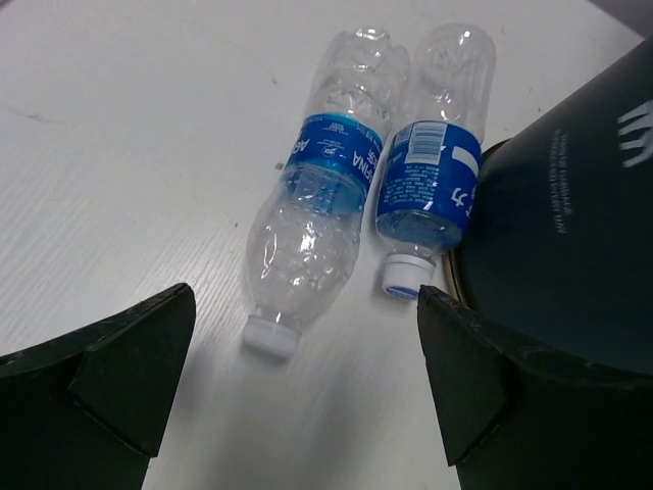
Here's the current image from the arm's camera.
| the spot at (248, 453) depth estimate | 9.2 inches. |
| range to the spot at (457, 100) | 10.8 inches. |
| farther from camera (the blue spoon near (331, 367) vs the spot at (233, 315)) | Not in view. |
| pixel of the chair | Not visible. |
| Distance (the bin wall near (571, 225), the spot at (486, 472)) | 6.2 inches. |
